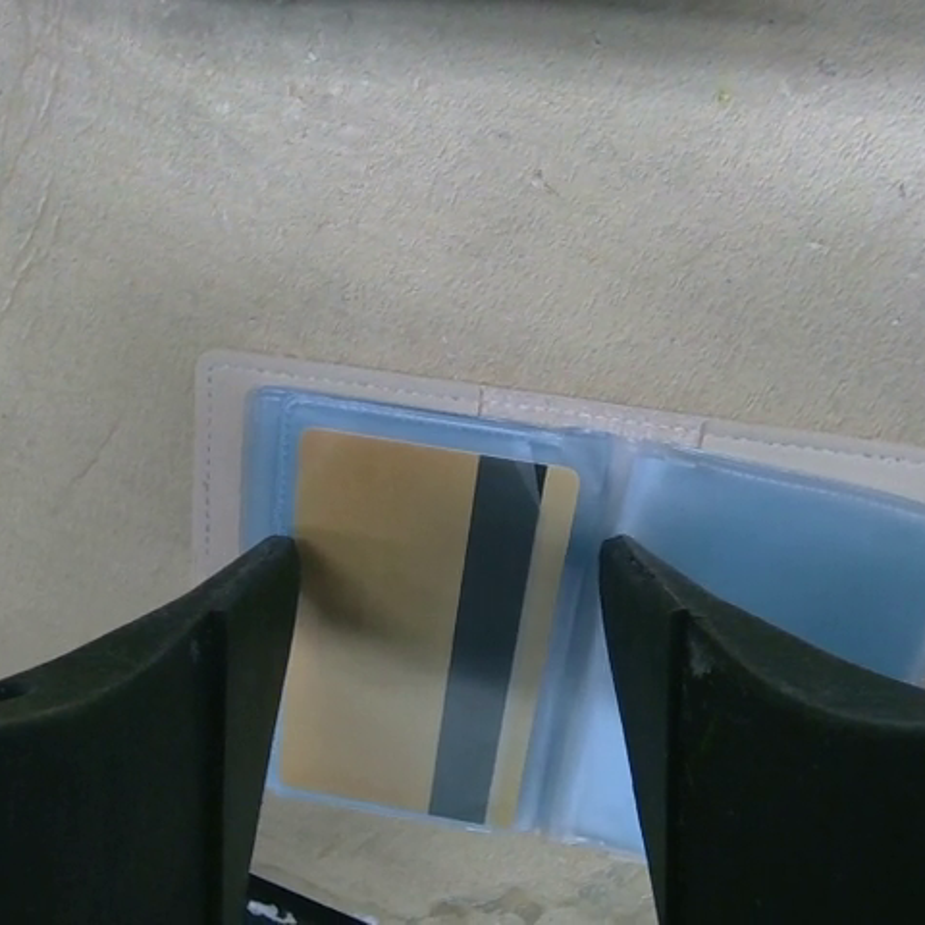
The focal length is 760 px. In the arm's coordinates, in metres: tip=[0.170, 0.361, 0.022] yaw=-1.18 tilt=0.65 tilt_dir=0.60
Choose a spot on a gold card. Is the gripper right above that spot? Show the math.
Gold card: pixel (382, 617)
Where the gripper would land: (454, 540)
Gap right in the image ≈ -0.016 m
Gap up in the image ≈ -0.018 m
Image right, in the arm's axes = (cos(yaw), sin(yaw)) = (cos(-1.18), sin(-1.18)) = (0.381, -0.925)
Image up, in the arm's axes = (-sin(yaw), cos(yaw)) = (0.925, 0.381)
Move = gap right × image right + gap up × image up = -0.016 × (0.381, -0.925) + (-0.018) × (0.925, 0.381) = (-0.023, 0.008) m
Goal = tip + move = (0.170, 0.361) + (-0.023, 0.008) = (0.147, 0.369) m
Length of the move = √((-0.023)² + 0.008²) = 0.024 m
Lined up (within 0.02 m)? 0.024 ≥ 0.02, so no
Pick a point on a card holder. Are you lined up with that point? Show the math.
Card holder: pixel (791, 559)
Where the gripper would land: (454, 540)
Gap right in the image ≈ 0.067 m
Gap up in the image ≈ -0.002 m
Image right, in the arm's axes = (cos(yaw), sin(yaw)) = (cos(-1.18), sin(-1.18)) = (0.381, -0.925)
Image up, in the arm's axes = (-sin(yaw), cos(yaw)) = (0.925, 0.381)
Move = gap right × image right + gap up × image up = 0.067 × (0.381, -0.925) + (-0.002) × (0.925, 0.381) = (0.024, -0.063) m
Goal = tip + move = (0.170, 0.361) + (0.024, -0.063) = (0.194, 0.298) m
Length of the move = √(0.024² + (-0.063)²) = 0.067 m
Lined up (within 0.02 m)? 0.067 ≥ 0.02, so no
